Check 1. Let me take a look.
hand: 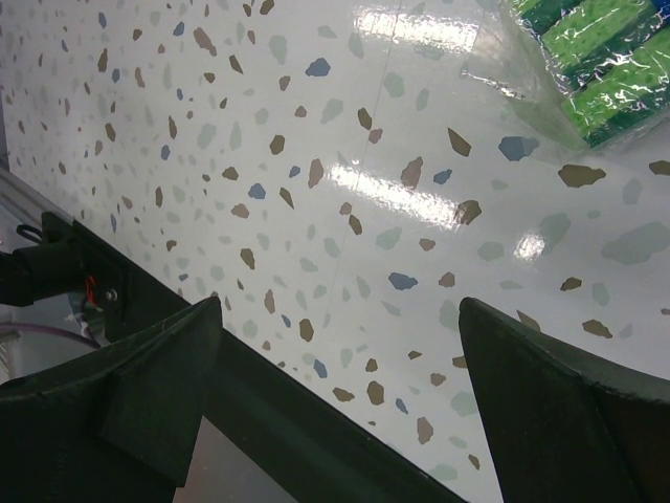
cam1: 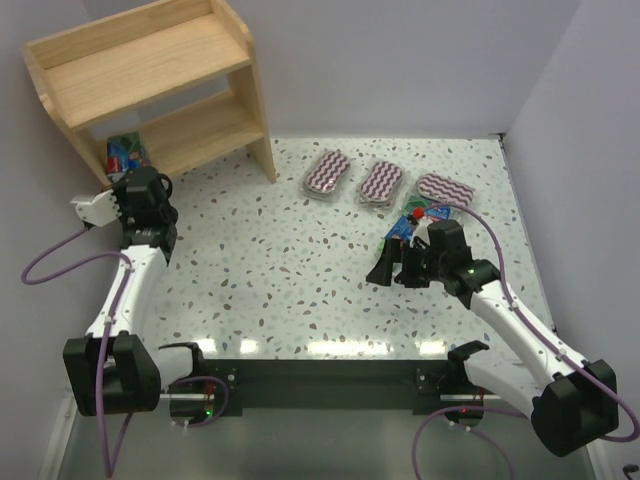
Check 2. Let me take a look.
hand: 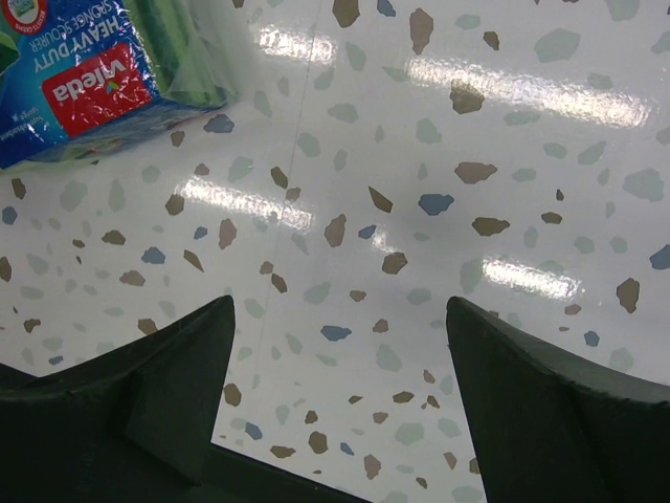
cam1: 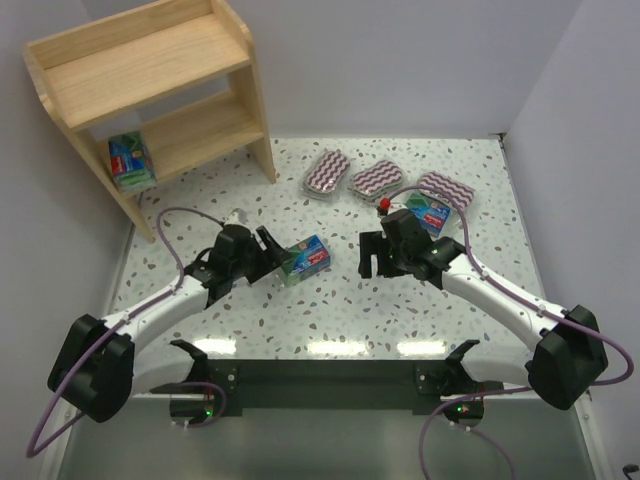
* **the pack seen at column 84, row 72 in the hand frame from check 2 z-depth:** 7.3 inches
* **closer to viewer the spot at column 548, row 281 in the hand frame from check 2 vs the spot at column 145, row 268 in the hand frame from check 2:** The spot at column 548, row 281 in the hand frame from check 2
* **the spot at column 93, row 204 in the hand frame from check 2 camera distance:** 11.0 inches
